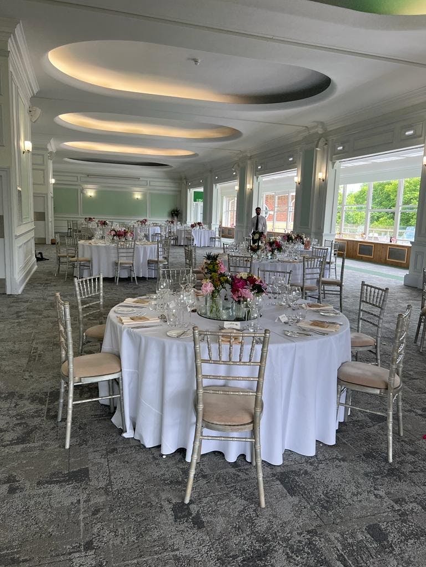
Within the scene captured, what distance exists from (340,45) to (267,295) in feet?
13.7

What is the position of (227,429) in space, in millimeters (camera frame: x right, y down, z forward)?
(77, 777, 2148)

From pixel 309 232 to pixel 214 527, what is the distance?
10.6m

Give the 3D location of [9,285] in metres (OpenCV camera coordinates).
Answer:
(-3.61, 0.05, 7.16)

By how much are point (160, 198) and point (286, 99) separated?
14748mm

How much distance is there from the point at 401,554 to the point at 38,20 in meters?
6.81

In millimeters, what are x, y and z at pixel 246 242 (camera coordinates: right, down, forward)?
(829, -998, 9868)

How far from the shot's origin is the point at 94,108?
31.5 ft

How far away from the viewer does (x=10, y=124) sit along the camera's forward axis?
6.48 m

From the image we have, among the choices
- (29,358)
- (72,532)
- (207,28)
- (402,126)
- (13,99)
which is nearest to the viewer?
(72,532)

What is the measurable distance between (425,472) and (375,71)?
259 inches

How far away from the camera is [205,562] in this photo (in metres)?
1.83

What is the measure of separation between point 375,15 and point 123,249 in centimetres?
604

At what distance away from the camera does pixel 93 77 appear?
861 centimetres

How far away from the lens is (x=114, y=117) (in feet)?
38.1

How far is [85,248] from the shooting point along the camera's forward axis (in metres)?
8.90

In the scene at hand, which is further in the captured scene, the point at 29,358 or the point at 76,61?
the point at 76,61

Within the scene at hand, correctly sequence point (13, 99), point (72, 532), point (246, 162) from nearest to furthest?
point (72, 532), point (13, 99), point (246, 162)

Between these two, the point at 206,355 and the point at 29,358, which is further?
the point at 29,358

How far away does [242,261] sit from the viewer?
23.5ft

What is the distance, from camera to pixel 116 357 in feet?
9.71

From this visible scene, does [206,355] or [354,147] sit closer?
[206,355]

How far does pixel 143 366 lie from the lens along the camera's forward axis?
2.65 meters
